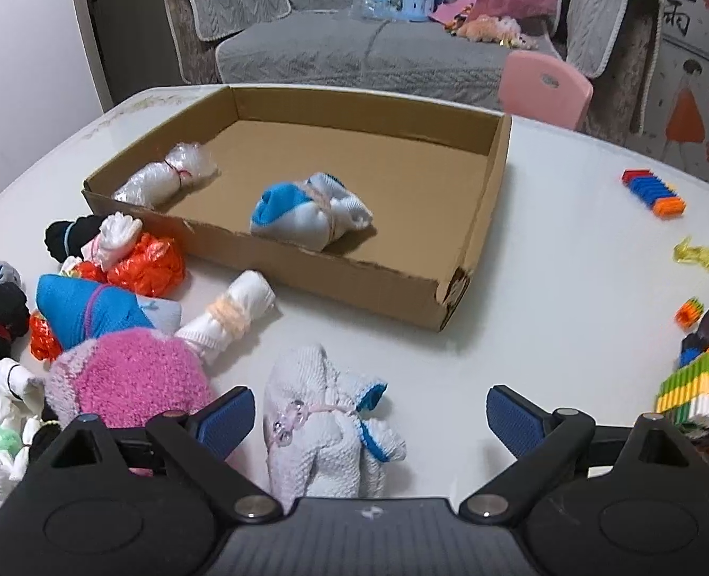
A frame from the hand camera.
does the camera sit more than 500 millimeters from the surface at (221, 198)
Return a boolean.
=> False
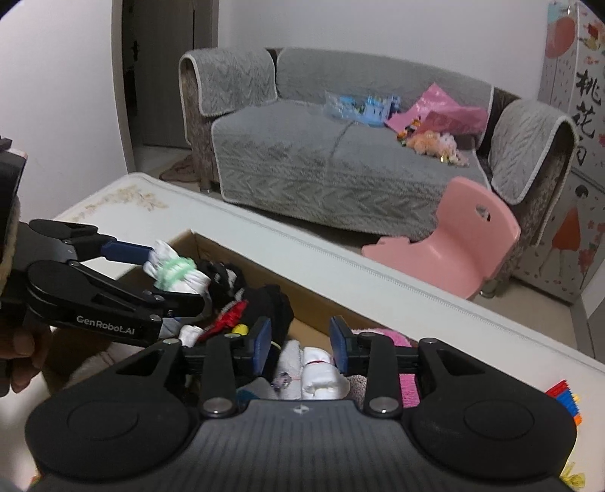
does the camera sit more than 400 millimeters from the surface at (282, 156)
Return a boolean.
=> True
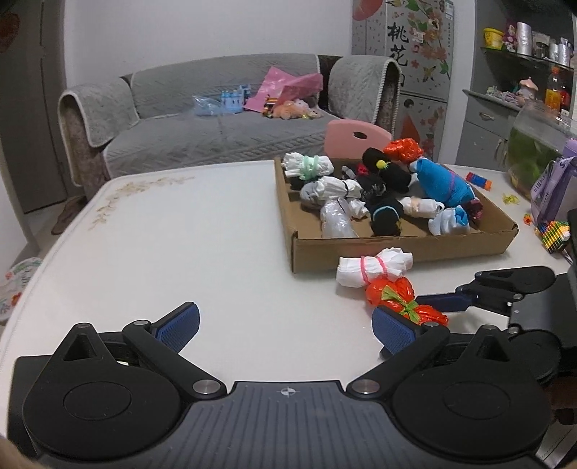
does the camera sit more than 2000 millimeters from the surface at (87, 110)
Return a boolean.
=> False
